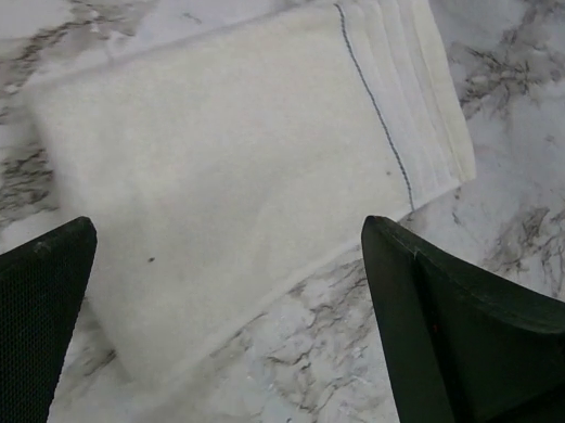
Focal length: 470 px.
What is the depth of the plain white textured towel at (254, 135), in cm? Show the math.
Real size: about 15.9 cm
Endpoints: (222, 31), (299, 281)
Size in the image = sqrt((299 - 222)^2 + (281 - 31)^2) = 262 px
Depth = focal length * real size / size in the image = 470 * 15.9 / 262 = 28.5 cm
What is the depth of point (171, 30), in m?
0.296
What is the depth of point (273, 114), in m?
0.292
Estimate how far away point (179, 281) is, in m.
0.256
